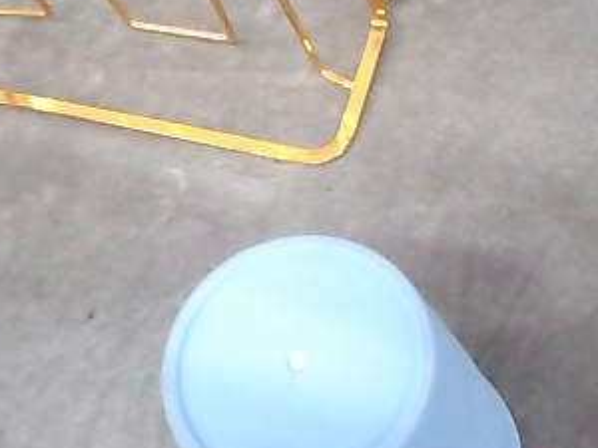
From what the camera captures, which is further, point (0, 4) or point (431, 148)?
point (0, 4)

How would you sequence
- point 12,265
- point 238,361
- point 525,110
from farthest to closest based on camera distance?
point 12,265 > point 525,110 > point 238,361

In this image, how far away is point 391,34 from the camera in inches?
13.45

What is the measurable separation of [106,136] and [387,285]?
20.1cm

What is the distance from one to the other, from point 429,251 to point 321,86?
0.263 ft

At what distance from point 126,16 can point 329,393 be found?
23.7 cm

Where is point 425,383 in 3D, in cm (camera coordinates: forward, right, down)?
(16.9, 2.4, 3.0)

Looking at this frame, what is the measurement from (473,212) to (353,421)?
0.480 feet

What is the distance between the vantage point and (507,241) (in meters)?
0.294

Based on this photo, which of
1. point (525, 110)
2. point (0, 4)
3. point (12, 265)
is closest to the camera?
point (525, 110)

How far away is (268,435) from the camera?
0.173 metres

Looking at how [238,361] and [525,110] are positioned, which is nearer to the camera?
[238,361]

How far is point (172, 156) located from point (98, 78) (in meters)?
0.051

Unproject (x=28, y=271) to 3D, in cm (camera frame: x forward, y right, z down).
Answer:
(33.4, -9.9, 1.8)

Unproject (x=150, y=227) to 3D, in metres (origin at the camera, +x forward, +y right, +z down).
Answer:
(0.330, -0.054, 0.002)

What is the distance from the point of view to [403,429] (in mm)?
167

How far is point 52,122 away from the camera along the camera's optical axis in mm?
363

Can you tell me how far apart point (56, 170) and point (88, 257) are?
0.042 meters

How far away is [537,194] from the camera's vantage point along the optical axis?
0.299 meters

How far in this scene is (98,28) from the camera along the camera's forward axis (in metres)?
0.378

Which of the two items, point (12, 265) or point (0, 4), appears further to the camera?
point (0, 4)

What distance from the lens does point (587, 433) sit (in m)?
0.260

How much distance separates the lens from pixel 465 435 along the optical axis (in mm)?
196
